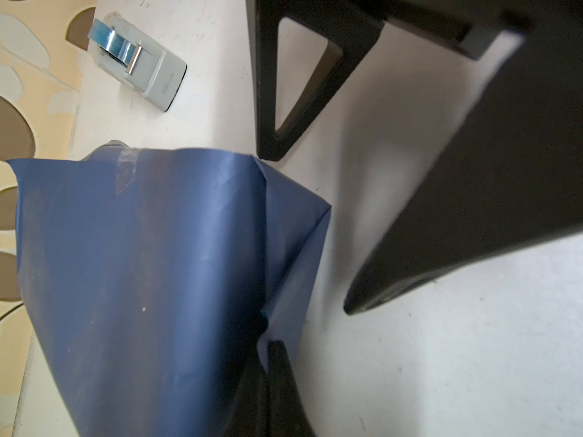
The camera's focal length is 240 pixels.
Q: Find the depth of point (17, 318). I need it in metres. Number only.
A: 0.358
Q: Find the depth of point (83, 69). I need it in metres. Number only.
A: 0.447
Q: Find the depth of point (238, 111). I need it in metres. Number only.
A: 0.202
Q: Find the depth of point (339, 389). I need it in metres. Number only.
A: 0.130
